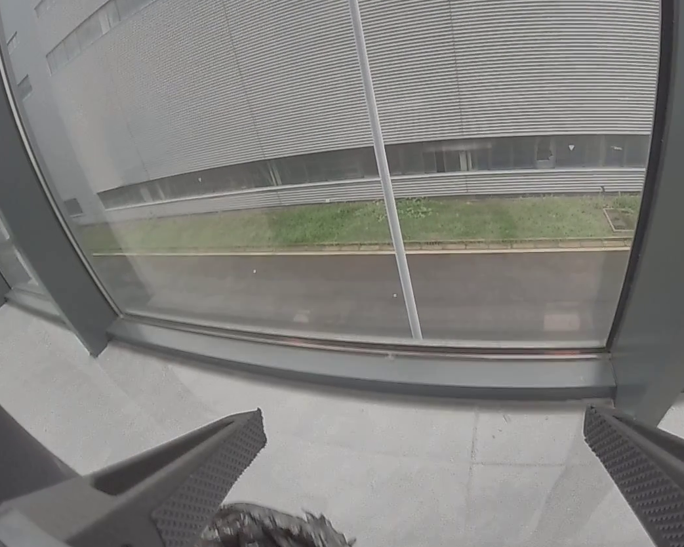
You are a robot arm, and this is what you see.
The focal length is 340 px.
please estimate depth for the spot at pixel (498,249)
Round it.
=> Around 0.49 m.
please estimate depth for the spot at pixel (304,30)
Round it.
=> Around 0.40 m.
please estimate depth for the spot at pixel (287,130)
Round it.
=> Around 0.50 m.
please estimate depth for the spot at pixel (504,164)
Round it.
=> Around 0.41 m.
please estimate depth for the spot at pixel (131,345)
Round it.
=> Around 1.04 m.
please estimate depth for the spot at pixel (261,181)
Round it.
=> Around 0.58 m.
